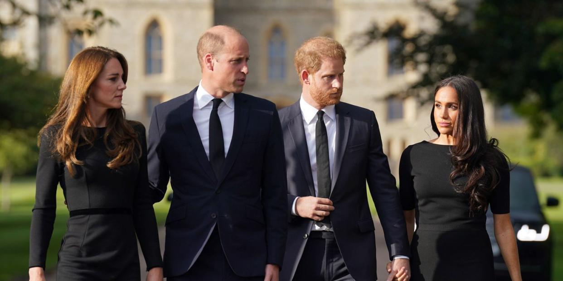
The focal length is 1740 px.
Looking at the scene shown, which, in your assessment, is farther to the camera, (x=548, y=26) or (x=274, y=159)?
(x=548, y=26)

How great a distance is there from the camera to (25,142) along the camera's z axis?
2410 inches

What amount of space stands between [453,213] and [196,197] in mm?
1609

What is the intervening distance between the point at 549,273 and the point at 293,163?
1026cm

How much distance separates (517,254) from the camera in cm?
1036

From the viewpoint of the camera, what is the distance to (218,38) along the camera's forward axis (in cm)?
962

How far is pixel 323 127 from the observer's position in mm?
10695

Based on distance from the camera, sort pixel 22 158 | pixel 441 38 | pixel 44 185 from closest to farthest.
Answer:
pixel 44 185 → pixel 441 38 → pixel 22 158

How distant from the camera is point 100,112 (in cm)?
923

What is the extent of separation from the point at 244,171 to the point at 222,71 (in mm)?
566

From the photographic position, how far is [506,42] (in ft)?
111

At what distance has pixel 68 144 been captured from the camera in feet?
28.9

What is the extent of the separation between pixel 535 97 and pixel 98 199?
1235 inches

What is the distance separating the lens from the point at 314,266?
33.9ft

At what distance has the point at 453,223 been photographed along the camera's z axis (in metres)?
10.2

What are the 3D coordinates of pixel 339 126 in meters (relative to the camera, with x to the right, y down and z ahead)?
(0.36, -0.09, 10.72)

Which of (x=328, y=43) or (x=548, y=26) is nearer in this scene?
(x=328, y=43)

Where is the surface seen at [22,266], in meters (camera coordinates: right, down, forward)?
(-4.38, 2.13, 29.52)

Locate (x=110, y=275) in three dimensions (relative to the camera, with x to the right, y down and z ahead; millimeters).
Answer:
(-868, 689, 8859)

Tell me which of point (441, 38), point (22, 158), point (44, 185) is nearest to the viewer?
point (44, 185)

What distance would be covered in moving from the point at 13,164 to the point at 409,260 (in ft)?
231

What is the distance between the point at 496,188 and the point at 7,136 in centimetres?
5779
